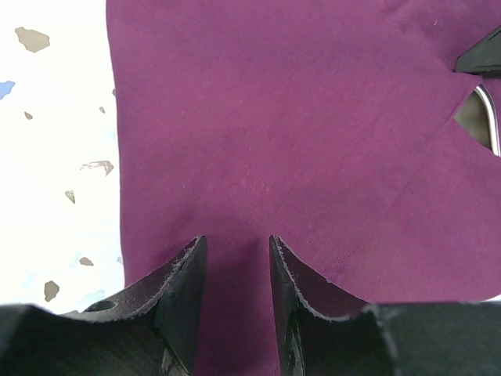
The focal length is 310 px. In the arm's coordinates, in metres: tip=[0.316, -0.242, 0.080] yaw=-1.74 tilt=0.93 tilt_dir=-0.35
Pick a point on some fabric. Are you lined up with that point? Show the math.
Fabric: at (294, 121)
Spot straight below the gripper: (227, 235)
Gap right in the image ~ 0.042 m
Gap up in the image ~ 0.072 m
Image right, in the arm's axes = (cos(yaw), sin(yaw)) = (cos(-1.74), sin(-1.74)) = (-0.168, -0.986)
Image up, in the arm's axes = (-sin(yaw), cos(yaw)) = (0.986, -0.168)
Move = gap right * image right + gap up * image up = 0.042 * (-0.168, -0.986) + 0.072 * (0.986, -0.168) = (0.064, -0.054) m
Target = tip + move = (0.316, -0.242) + (0.064, -0.054) = (0.380, -0.296) m
Distance to move = sqrt(0.064**2 + (-0.054)**2) = 0.084 m
Lined up (within 0.02 m)? 0.084 >= 0.02, so no
